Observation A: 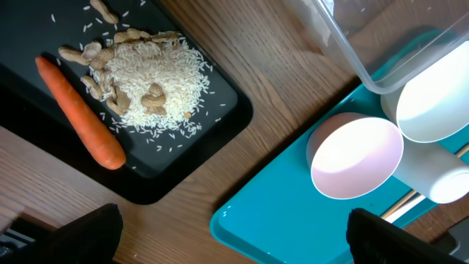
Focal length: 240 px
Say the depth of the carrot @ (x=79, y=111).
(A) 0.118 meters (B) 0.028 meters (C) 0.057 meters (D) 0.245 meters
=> (D)
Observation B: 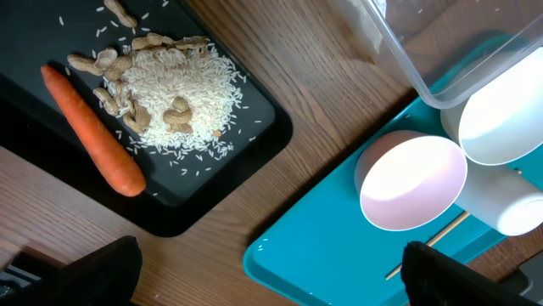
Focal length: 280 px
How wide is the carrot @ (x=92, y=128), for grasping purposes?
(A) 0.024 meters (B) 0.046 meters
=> (A)
